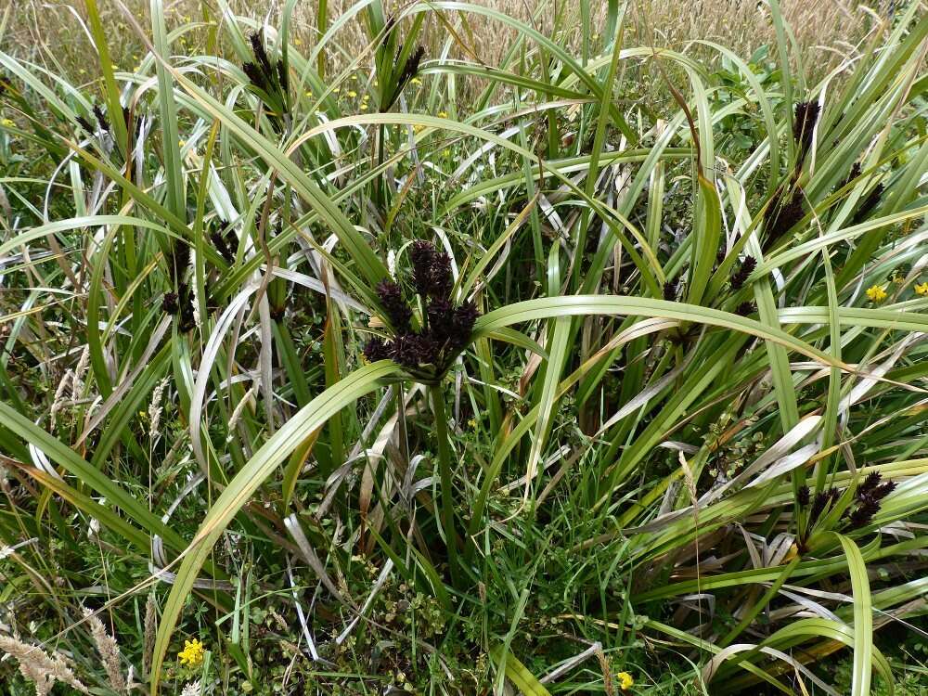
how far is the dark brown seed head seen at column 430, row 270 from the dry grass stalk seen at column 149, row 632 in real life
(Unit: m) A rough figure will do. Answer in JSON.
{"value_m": 0.49}
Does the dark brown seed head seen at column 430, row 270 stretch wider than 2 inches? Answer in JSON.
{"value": false}
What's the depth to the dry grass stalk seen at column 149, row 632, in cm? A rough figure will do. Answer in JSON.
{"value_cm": 91}
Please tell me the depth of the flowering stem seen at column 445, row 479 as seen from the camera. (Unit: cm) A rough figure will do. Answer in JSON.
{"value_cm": 90}
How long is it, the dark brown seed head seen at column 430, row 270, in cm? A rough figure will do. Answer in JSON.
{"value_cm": 5}
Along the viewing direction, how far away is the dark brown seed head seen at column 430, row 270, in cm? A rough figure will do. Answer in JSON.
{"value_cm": 73}
